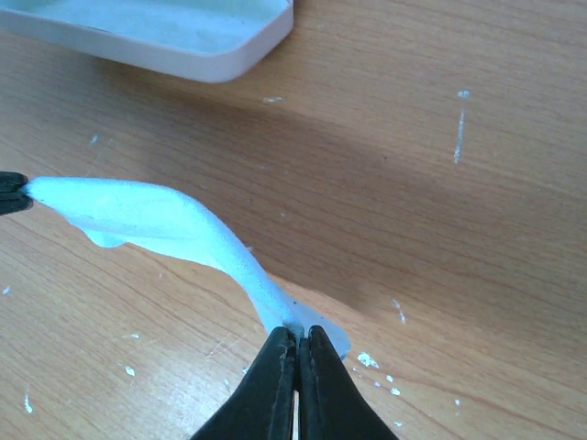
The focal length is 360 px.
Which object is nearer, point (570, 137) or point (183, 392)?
point (570, 137)

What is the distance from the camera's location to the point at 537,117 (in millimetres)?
149

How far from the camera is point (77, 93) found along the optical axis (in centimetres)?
22.6

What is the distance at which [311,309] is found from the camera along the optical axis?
16.4 centimetres

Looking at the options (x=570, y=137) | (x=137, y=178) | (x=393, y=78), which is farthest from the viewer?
(x=137, y=178)

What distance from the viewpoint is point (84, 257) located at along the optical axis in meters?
0.206

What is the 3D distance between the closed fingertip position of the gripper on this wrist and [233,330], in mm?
87

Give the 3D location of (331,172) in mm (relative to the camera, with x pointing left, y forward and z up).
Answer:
(-18, 171, 22)

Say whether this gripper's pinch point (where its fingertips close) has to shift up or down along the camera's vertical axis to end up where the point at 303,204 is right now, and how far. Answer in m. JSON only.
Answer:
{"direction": "up", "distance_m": 0.039}

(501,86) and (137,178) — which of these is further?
(137,178)

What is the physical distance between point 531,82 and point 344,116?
0.080m

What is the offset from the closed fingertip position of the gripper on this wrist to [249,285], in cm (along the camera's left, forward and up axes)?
(1.4, 0.4, 1.4)

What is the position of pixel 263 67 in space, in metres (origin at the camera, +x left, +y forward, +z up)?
(0.016, 0.189, 0.080)

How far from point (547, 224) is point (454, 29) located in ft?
0.314

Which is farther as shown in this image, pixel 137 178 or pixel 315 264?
pixel 137 178

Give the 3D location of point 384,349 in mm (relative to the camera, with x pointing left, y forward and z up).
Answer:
(-39, 154, -56)

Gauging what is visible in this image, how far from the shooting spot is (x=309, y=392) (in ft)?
0.208

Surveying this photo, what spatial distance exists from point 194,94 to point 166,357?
14.2cm

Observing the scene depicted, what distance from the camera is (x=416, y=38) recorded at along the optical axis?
0.168 m

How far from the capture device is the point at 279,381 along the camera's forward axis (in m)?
0.064

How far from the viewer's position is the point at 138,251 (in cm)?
19.6

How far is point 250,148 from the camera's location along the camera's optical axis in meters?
0.185

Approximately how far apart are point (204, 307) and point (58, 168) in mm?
134

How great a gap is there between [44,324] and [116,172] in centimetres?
9.9

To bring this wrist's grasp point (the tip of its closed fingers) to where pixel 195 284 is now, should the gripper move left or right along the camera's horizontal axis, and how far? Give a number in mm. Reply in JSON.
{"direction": "left", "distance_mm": 51}

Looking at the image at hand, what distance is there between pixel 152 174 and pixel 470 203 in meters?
0.163

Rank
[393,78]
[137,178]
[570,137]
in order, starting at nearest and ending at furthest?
[570,137], [393,78], [137,178]
